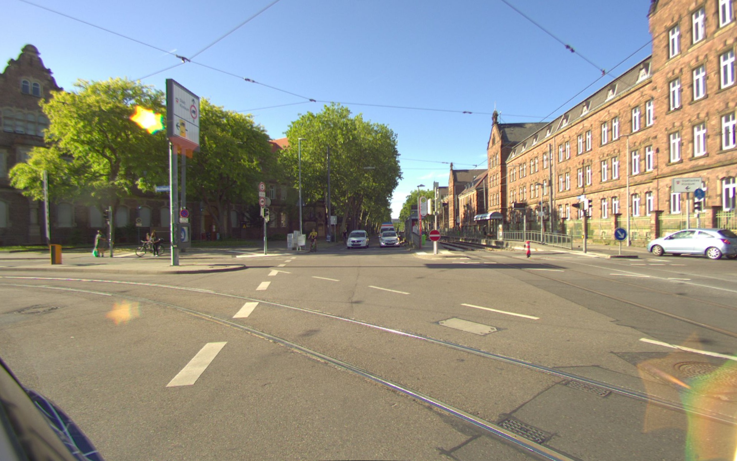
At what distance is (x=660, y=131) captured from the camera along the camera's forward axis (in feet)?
96.9

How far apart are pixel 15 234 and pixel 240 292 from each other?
43.6 meters

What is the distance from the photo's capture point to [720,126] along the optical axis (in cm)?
2418

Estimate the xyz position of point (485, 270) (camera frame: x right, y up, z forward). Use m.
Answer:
(4.72, -1.53, 14.74)

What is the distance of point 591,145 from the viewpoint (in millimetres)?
42013

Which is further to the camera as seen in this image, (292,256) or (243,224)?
(243,224)

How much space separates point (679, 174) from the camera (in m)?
27.6

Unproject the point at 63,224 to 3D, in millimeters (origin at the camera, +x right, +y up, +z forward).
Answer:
(-33223, 527, 42549)

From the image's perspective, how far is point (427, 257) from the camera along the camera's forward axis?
22.7 m

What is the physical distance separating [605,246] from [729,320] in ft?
104

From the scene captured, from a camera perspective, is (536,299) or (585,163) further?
(585,163)

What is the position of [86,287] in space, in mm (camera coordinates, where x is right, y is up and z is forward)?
(-8346, -1717, 11584)

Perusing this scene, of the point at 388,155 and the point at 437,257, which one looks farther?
the point at 388,155

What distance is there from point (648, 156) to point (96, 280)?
40.0 metres

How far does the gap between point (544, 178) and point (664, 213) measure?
2847 cm

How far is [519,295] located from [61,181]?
32.3 m

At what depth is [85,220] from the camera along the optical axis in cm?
4409

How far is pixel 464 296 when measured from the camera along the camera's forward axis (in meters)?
8.61

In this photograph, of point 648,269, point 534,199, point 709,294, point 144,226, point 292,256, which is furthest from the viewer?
point 534,199

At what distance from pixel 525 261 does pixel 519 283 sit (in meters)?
8.93

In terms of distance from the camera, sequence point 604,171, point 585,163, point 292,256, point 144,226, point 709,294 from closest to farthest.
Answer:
point 709,294, point 292,256, point 604,171, point 585,163, point 144,226

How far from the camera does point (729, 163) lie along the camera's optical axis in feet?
77.8

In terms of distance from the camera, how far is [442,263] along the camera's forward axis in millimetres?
17941
